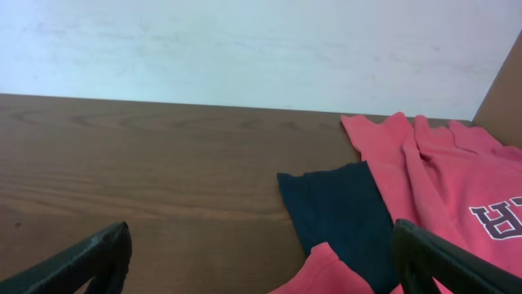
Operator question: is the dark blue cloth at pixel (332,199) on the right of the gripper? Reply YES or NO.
YES
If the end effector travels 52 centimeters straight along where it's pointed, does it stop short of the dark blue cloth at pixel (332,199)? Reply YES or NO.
NO
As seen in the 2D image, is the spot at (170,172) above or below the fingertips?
above
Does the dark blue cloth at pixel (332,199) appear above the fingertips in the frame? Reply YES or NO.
YES
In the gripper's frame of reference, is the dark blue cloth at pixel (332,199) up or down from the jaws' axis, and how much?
down: 14.3 centimeters
